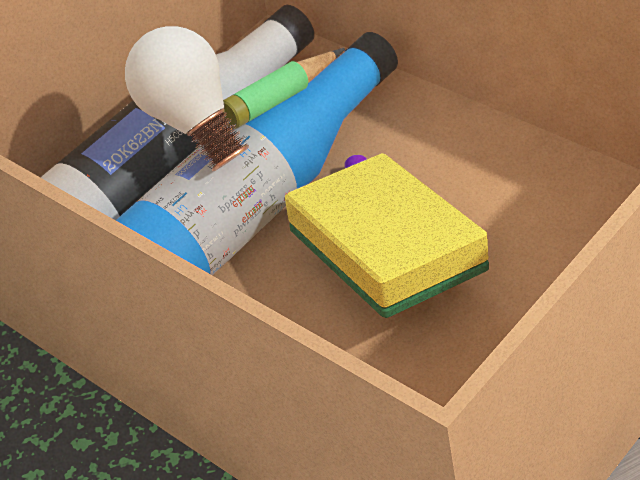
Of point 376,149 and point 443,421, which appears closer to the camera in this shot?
point 443,421

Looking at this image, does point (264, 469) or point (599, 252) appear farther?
point (264, 469)

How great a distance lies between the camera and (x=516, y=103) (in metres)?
0.838

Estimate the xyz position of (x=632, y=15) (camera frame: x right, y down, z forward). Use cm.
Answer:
(16.5, -11.9, 72.4)

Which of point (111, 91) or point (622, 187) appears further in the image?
point (111, 91)

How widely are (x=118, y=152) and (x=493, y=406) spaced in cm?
34.8

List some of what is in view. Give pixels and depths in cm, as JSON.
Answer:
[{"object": "sponge", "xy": [387, 234], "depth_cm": 72.6}, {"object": "marker", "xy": [275, 88], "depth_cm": 78.6}]

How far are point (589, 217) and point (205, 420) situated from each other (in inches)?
10.12

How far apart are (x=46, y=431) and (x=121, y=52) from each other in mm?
253

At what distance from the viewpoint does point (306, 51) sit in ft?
3.030

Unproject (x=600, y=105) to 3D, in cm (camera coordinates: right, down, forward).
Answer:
(16.1, -7.7, 78.8)

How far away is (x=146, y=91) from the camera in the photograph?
74.0cm

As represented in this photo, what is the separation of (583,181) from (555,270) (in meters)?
0.071

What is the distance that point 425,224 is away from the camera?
0.729 meters

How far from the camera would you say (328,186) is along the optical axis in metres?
0.770

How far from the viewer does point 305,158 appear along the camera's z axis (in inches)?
31.38

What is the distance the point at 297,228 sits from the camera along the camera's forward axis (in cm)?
77.1

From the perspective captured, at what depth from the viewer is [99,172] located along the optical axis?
788mm
